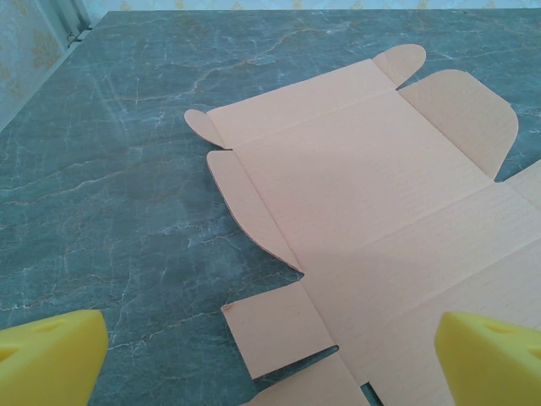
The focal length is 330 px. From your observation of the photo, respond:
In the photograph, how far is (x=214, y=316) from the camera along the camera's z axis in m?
0.167

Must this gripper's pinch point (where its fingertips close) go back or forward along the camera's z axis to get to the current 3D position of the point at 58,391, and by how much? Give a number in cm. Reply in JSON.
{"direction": "back", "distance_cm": 1.8}

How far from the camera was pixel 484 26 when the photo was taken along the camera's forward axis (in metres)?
0.335

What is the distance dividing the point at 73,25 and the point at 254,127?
32.4 cm

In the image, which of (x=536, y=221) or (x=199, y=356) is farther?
(x=536, y=221)

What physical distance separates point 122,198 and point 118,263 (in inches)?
1.93

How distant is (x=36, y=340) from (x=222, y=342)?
99 millimetres

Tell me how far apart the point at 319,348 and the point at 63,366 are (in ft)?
0.364

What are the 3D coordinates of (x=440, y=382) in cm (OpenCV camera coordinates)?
(7.6, 7.8, 14.4)

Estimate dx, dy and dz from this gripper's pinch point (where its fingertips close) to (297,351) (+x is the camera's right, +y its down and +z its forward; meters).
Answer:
(0.013, 0.034, 0.062)

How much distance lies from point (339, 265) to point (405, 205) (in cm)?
6.0

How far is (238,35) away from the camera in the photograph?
0.350m

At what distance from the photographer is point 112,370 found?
0.505 feet

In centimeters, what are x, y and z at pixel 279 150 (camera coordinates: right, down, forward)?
(0.9, -3.8, 23.9)

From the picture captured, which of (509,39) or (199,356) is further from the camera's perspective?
(509,39)

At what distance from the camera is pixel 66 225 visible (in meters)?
0.207

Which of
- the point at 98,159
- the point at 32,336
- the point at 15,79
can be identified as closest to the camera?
the point at 32,336

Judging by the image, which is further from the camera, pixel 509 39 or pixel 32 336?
pixel 509 39

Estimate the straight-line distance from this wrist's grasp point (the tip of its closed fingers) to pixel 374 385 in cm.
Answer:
8.3

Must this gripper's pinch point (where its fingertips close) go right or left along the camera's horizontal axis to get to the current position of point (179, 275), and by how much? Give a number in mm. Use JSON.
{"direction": "left", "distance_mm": 49}

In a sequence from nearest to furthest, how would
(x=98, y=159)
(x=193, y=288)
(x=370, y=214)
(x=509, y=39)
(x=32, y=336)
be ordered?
(x=32, y=336) < (x=193, y=288) < (x=370, y=214) < (x=98, y=159) < (x=509, y=39)

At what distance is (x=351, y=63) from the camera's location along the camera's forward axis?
30.5 centimetres

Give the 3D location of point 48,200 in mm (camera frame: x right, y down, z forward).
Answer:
(-146, -3, 221)

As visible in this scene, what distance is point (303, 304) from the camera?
16.9cm

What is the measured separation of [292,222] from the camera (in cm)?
20.0

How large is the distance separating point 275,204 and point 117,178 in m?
0.112

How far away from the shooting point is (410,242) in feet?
0.615
